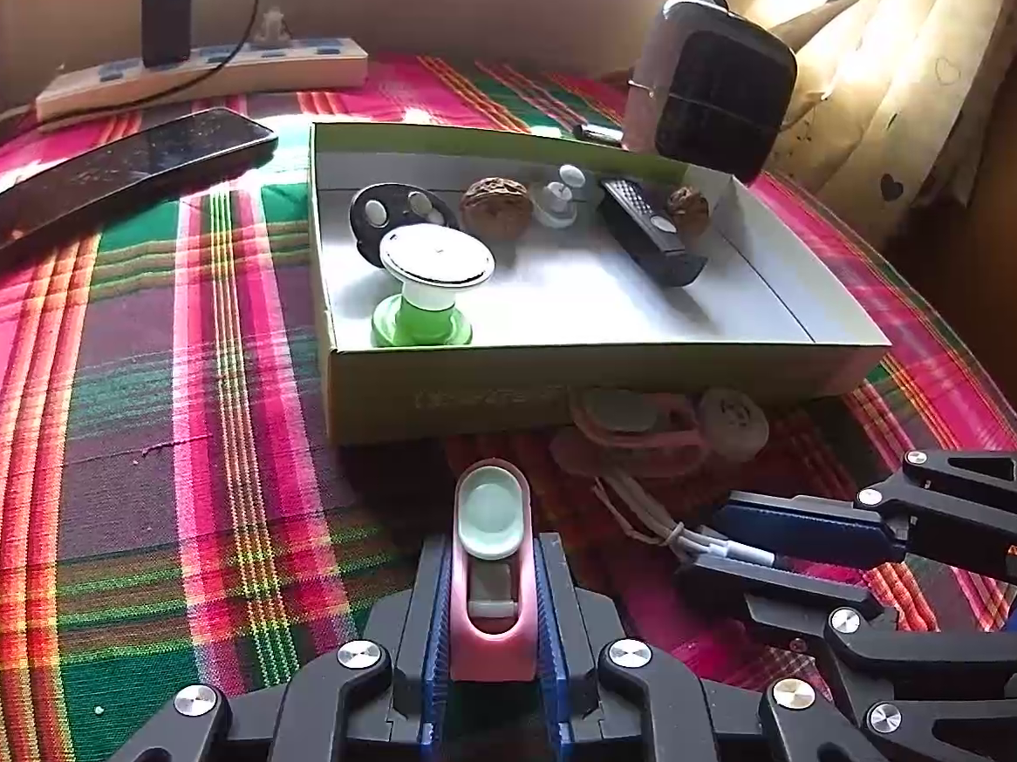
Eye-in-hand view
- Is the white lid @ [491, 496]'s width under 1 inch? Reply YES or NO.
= YES
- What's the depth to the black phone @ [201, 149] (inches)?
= 8.5
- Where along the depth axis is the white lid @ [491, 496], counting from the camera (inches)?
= 4.7
